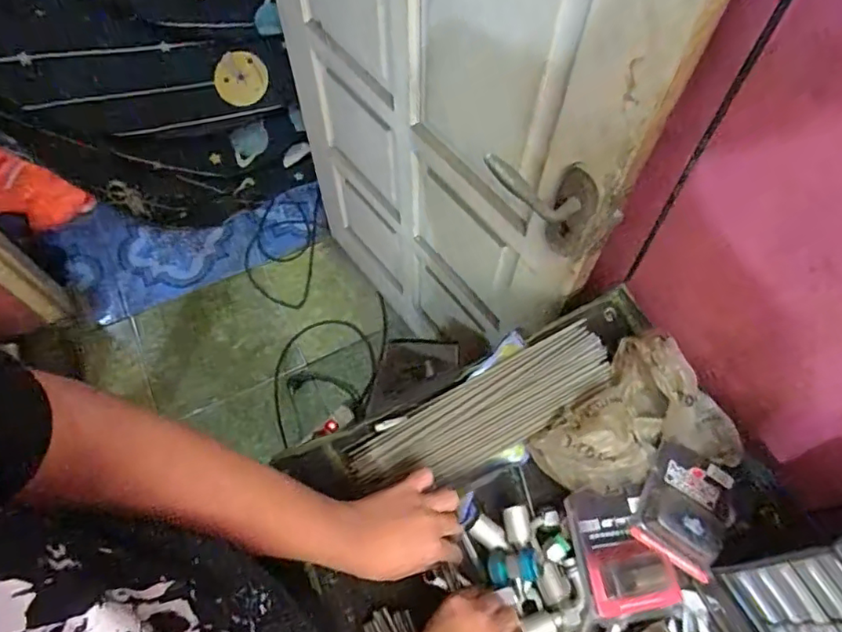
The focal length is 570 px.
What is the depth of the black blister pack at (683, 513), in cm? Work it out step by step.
Edges: (709, 462), (671, 562)
Actual size ≈ 11.9 cm
Size in pixels = √((709 − 671)² + (562 − 462)²) = 107 px
Distance = focal length × actual size / size in pixels = 570 × 11.9 / 107 = 63.4 cm
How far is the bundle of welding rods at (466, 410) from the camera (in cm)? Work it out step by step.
Edges: (363, 488), (606, 347)
Actual size ≈ 33.9 cm
Size in pixels = √((606 − 363)² + (488 − 347)²) = 281 px
Distance = focal length × actual size / size in pixels = 570 × 33.9 / 281 = 68.8 cm
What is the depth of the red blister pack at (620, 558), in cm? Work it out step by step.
Edges: (613, 493), (630, 620)
Actual size ≈ 13.7 cm
Size in pixels = √((630 − 613)² + (620 − 493)²) = 128 px
Distance = focal length × actual size / size in pixels = 570 × 13.7 / 128 = 61.0 cm
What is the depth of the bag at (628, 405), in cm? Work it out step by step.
Edges: (545, 474), (693, 368)
Actual size ≈ 20.5 cm
Size in pixels = √((693 − 545)² + (474 − 368)²) = 182 px
Distance = focal length × actual size / size in pixels = 570 × 20.5 / 182 = 64.2 cm
